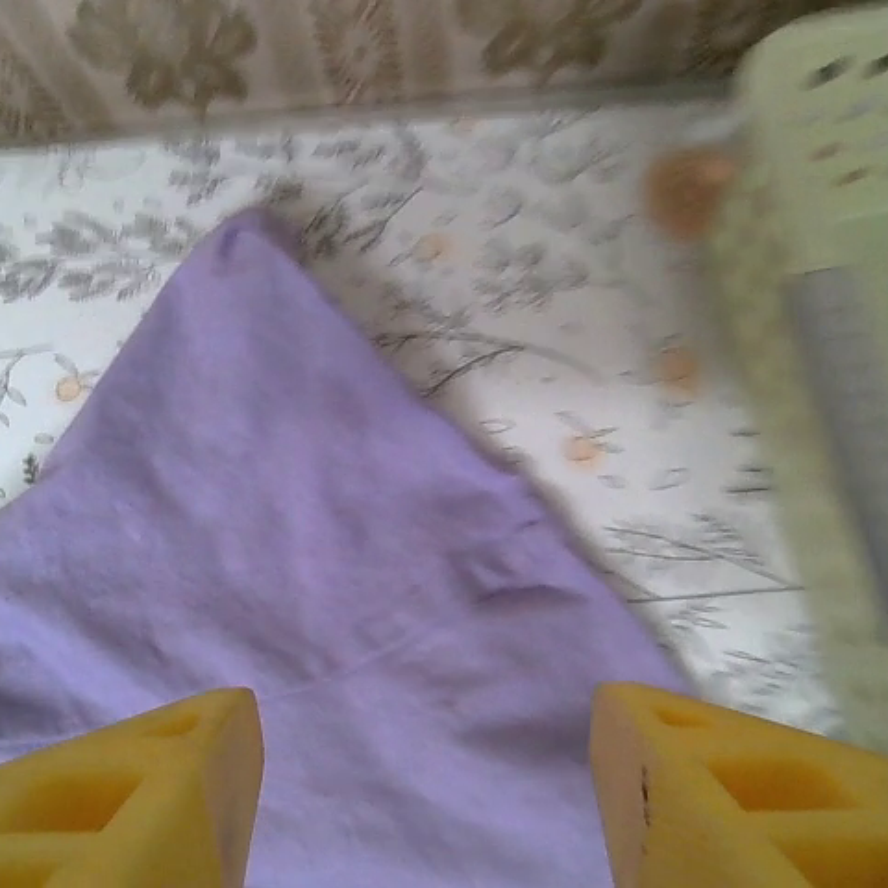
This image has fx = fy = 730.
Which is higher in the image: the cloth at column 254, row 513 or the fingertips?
The cloth at column 254, row 513.
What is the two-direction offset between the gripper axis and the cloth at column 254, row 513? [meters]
Left: 0.05 m and down: 0.05 m.
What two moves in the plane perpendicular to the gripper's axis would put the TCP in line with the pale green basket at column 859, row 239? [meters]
Right: 0.15 m and up: 0.03 m.
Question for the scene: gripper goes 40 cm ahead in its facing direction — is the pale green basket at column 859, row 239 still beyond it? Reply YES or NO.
NO.
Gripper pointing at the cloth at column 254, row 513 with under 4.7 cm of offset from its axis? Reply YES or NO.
NO.
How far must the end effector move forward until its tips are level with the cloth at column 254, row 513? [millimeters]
134 mm.
